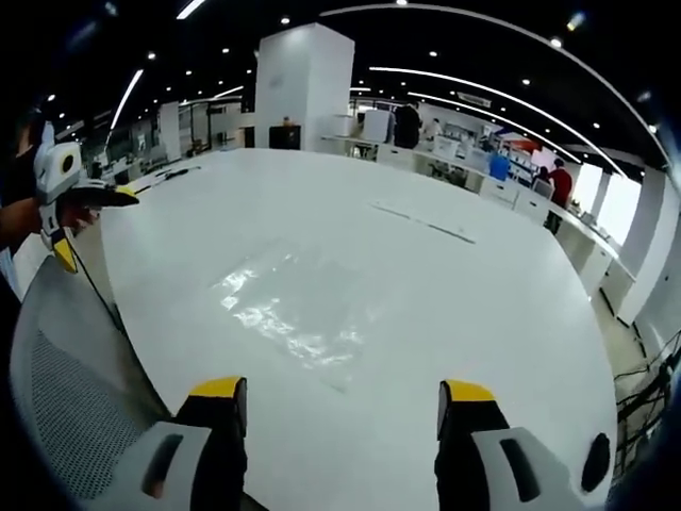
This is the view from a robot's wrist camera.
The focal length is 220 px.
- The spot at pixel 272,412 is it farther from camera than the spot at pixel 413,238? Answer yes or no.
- No.
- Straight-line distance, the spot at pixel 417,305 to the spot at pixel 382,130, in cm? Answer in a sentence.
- The Euclidean distance from the spot at pixel 417,305 to the spot at pixel 382,130 measures 266.8 centimetres.
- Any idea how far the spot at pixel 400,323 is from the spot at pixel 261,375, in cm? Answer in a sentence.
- From the spot at pixel 400,323 to the spot at pixel 261,375 it is 17.6 centimetres.
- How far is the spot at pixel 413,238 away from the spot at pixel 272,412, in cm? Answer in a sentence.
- The straight-line distance between the spot at pixel 413,238 and the spot at pixel 272,412 is 40.1 centimetres.
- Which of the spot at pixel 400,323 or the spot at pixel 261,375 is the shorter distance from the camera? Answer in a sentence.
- Weighing the spot at pixel 400,323 against the spot at pixel 261,375 for camera distance, the nearer is the spot at pixel 261,375.
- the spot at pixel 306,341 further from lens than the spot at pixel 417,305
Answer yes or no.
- No.
